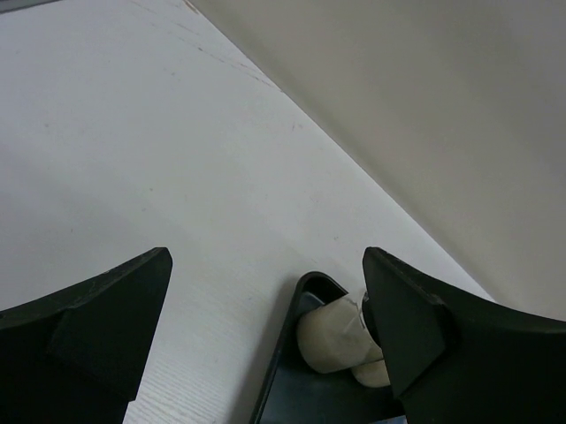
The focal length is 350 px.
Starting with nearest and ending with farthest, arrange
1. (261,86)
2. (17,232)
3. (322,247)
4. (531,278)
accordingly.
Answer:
(17,232)
(322,247)
(261,86)
(531,278)

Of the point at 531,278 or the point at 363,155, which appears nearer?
the point at 363,155

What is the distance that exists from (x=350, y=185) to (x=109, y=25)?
400 millimetres

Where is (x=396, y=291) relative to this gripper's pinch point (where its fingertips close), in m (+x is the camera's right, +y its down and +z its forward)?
(0.043, 0.007, -0.041)

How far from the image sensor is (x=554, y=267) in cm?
68.4

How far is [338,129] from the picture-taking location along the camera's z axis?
2.055 feet

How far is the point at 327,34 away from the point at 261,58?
116mm

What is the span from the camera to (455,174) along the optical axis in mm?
621

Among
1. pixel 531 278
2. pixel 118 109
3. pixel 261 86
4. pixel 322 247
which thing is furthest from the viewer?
pixel 531 278

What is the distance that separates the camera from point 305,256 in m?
0.42

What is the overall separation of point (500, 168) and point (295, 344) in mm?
489

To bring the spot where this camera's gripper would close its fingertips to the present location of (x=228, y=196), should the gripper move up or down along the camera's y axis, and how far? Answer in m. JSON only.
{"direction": "up", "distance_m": 0.039}

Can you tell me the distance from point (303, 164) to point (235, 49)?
8.68 inches

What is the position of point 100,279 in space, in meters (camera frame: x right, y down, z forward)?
(-0.054, 0.019, 0.104)

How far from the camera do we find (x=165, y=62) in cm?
42.4

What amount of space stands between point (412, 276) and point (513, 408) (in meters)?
0.05

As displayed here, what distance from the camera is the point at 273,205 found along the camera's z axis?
42.5cm

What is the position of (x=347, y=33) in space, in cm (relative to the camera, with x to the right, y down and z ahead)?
(10.8, -28.3, 52.5)

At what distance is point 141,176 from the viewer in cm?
32.4

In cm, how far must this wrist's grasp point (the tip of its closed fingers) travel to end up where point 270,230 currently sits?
24.9

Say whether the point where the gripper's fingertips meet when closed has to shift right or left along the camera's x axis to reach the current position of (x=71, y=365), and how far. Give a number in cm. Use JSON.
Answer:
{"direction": "left", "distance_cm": 4.3}

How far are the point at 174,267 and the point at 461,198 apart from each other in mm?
565

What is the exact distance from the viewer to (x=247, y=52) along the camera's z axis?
1.872ft

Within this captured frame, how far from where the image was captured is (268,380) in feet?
0.92

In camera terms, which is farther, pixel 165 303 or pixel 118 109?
pixel 118 109

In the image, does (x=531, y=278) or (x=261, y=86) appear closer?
(x=261, y=86)

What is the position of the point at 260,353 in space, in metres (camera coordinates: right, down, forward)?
(-0.015, 0.125, 0.314)
